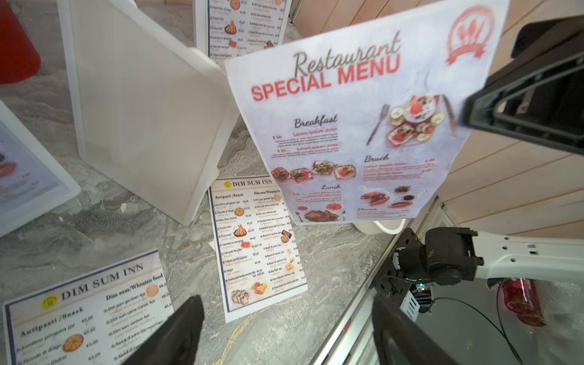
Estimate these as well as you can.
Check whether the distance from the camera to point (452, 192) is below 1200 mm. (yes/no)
yes
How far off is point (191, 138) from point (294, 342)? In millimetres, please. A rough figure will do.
Approximately 308 mm.
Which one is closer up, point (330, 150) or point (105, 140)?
The nearer one is point (330, 150).
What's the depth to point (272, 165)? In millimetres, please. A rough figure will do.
Roughly 169 mm.
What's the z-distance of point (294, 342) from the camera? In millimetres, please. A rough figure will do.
The depth is 313 mm.
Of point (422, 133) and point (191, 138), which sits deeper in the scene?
Probably point (191, 138).
